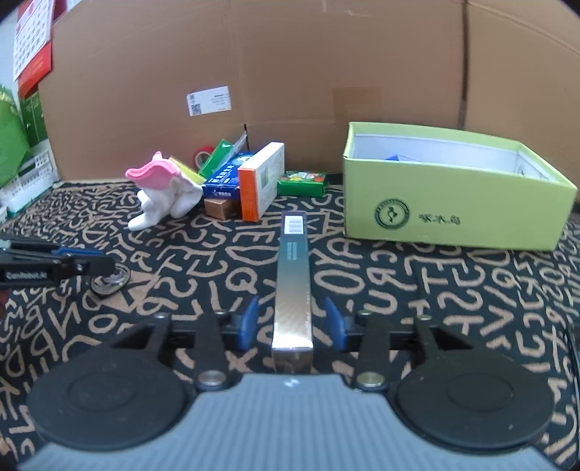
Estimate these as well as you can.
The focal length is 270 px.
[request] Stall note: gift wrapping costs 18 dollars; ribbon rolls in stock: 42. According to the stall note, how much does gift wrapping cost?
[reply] 18 dollars
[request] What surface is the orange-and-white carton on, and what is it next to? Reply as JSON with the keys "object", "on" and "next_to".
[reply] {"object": "orange-and-white carton", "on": "patterned table", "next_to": "blue box"}
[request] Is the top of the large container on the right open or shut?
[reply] The top of the large container is open.
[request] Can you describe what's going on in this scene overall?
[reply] A robot gripper reaches over a table with a dark, white-patterned covering, where a slim grey block stands between its fingers. Behind it are assorted small packages, a pink-and-white soft item and a large pale green container. Brown cardboard panels form the backdrop.
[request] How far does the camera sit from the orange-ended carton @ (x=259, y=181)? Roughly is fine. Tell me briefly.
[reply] The camera is separated from the orange-ended carton @ (x=259, y=181) by 307 mm.
